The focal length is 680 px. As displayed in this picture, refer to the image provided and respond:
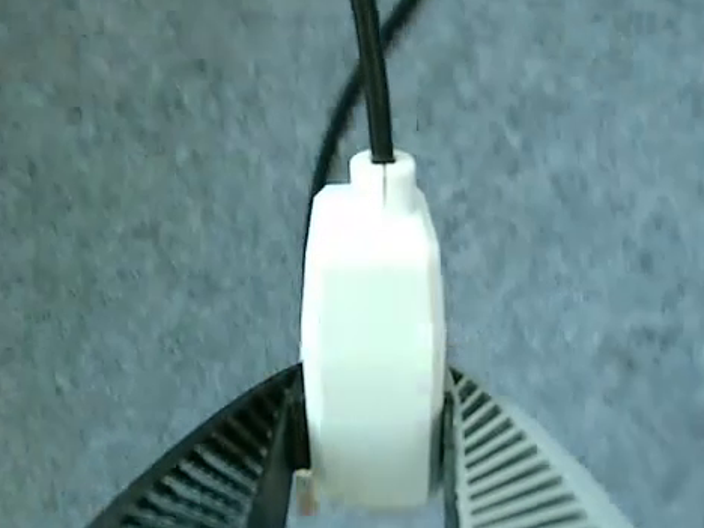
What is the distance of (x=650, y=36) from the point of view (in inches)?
6.98

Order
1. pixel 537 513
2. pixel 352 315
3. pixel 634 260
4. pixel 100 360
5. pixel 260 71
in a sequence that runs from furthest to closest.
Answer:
1. pixel 100 360
2. pixel 260 71
3. pixel 634 260
4. pixel 352 315
5. pixel 537 513

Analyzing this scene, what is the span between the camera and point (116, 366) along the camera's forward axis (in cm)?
26.9

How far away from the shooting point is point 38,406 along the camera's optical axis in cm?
29.0

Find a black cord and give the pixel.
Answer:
(364, 35)

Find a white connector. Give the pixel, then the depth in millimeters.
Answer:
(372, 277), 112 millimeters

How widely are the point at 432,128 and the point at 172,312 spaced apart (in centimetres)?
11.9

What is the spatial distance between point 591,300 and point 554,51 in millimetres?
70

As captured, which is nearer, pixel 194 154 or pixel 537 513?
pixel 537 513

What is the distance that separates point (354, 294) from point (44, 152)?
0.20 m

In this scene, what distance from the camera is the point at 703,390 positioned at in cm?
18.5

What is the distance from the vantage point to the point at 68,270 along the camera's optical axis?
0.891ft

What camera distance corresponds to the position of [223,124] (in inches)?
9.19

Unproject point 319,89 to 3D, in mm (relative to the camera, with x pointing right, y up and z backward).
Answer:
(-10, 55, -217)

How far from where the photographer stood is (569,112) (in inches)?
7.41

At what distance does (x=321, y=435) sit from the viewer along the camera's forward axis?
0.12 meters

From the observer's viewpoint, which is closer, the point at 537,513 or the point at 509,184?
the point at 537,513

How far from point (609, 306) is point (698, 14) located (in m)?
0.08

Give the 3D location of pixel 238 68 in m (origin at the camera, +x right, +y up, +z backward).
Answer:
(-0.038, 0.065, -0.228)
